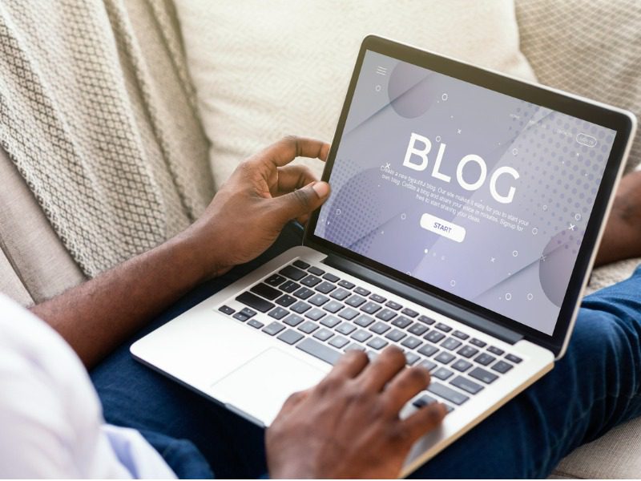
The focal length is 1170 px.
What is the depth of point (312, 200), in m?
1.001
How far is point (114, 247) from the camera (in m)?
1.139
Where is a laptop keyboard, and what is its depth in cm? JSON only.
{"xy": [368, 329], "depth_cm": 94.2}
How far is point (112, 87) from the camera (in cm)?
113.7
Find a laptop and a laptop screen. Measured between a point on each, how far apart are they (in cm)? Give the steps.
Laptop: pixel (419, 244), depth ≈ 97.7 cm
Laptop screen: pixel (465, 187), depth ≈ 95.3 cm
Difference across the image ≈ 5.9 cm
Depth difference = 97.7 - 95.3 = 2.4 cm
Straight-line distance = √(difference across the image² + depth difference²) = √(5.9² + 2.4²) = 6.4 cm
